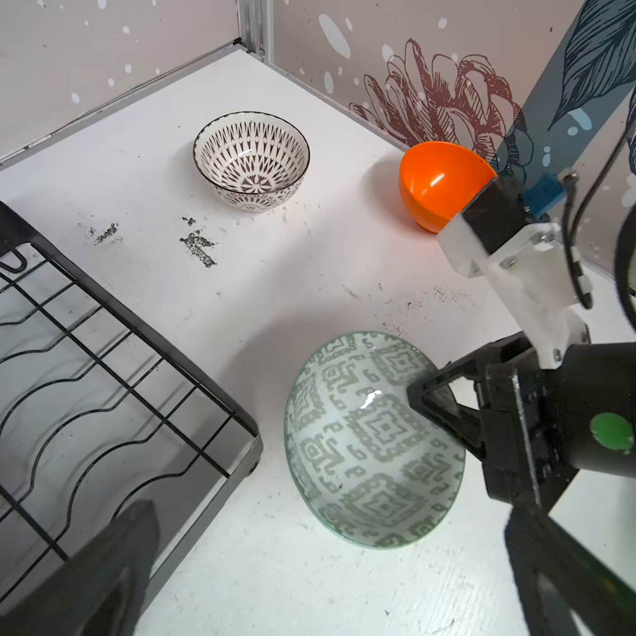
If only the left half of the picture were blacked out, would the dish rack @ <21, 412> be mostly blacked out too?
yes
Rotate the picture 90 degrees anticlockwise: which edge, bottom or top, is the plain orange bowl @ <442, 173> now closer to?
top
